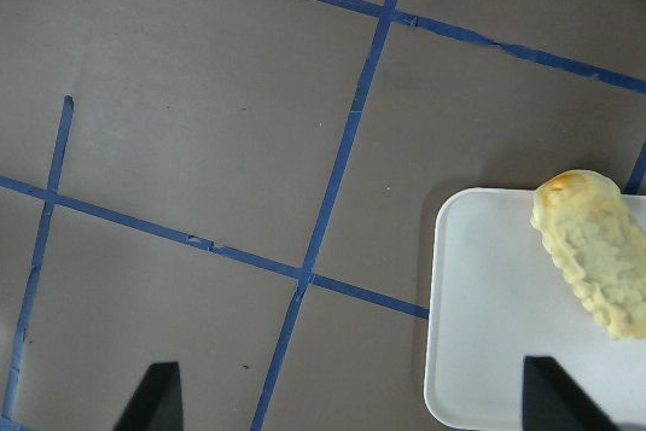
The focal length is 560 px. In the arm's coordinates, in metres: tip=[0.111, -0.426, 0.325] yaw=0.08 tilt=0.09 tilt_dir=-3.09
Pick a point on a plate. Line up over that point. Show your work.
Plate: pixel (504, 307)
Spot straight below the gripper: (357, 194)
Offset right in the image ≈ 0.125 m
Offset up in the image ≈ -0.101 m
Image right, in the arm's axes = (cos(yaw), sin(yaw)) = (cos(0.08), sin(0.08)) = (0.997, 0.080)
Image up, in the arm's axes = (-sin(yaw), cos(yaw)) = (-0.080, 0.997)
Move = offset right × image right + offset up × image up = 0.125 × (0.997, 0.080) + (-0.101) × (-0.080, 0.997) = (0.133, -0.091) m
New position = tip + move = (0.111, -0.426) + (0.133, -0.091) = (0.244, -0.517) m
Length of the move = √(0.133² + (-0.091)²) = 0.161 m
Lined up before the move (within 0.02 m)? 0.161 ≥ 0.02, so no
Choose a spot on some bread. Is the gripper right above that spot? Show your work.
Bread: pixel (595, 242)
Spot straight below the gripper: (357, 194)
Offset right in the image ≈ 0.180 m
Offset up in the image ≈ -0.031 m
Image right, in the arm's axes = (cos(yaw), sin(yaw)) = (cos(0.08), sin(0.08)) = (0.997, 0.080)
Image up, in the arm's axes = (-sin(yaw), cos(yaw)) = (-0.080, 0.997)
Move = offset right × image right + offset up × image up = 0.180 × (0.997, 0.080) + (-0.031) × (-0.080, 0.997) = (0.182, -0.017) m
New position = tip + move = (0.111, -0.426) + (0.182, -0.017) = (0.293, -0.443) m
Length of the move = √(0.182² + (-0.017)²) = 0.183 m
Lined up (within 0.02 m)? 0.183 ≥ 0.02, so no
